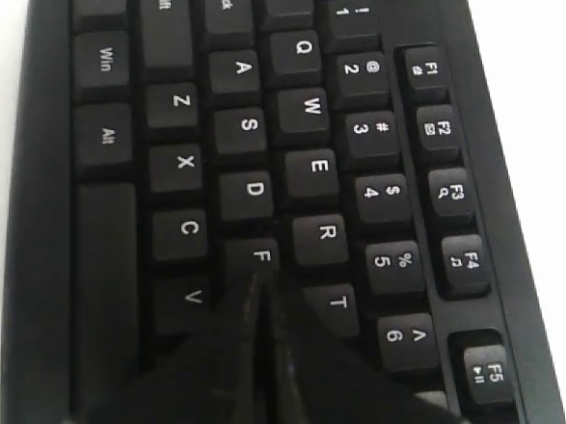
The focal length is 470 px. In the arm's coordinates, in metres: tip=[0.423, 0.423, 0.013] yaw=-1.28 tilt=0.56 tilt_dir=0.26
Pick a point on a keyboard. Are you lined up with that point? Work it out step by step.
Keyboard: pixel (249, 131)
Spot straight below the gripper: (262, 330)
Gap right in the image: about -0.005 m
Gap up in the image: about 0.056 m
Image right, in the arm's axes = (cos(yaw), sin(yaw)) = (cos(-1.28), sin(-1.28)) = (0.287, -0.958)
Image up, in the arm's axes = (-sin(yaw), cos(yaw)) = (0.958, 0.287)
Move = gap right * image right + gap up * image up = -0.005 * (0.287, -0.958) + 0.056 * (0.958, 0.287) = (0.052, 0.021) m
Goal = tip + move = (0.423, 0.423) + (0.052, 0.021) = (0.475, 0.444) m
Distance to move = sqrt(0.052^2 + 0.021^2) = 0.056 m
Lined up (within 0.02 m)? 0.056 >= 0.02, so no
